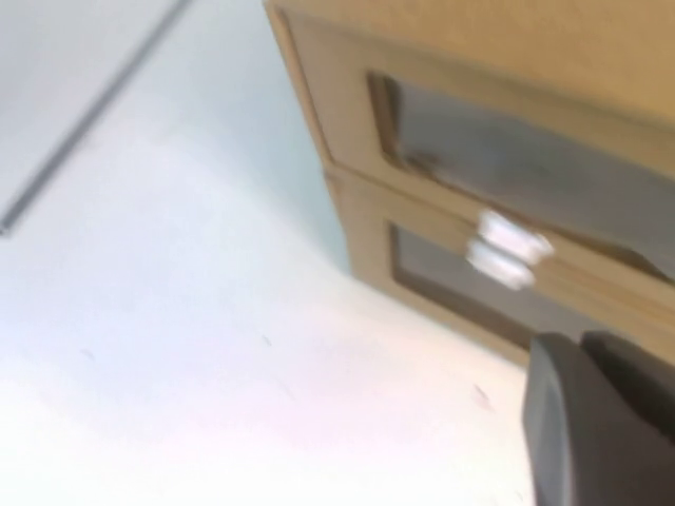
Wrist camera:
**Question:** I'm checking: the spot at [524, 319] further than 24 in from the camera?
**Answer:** No.

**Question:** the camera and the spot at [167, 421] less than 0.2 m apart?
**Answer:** No.

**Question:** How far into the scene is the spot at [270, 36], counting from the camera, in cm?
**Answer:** 79.1

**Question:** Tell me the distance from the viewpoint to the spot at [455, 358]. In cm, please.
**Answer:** 50.8

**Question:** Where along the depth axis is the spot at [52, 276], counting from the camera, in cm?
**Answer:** 65.5

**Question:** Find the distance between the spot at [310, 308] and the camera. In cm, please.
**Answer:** 56.4

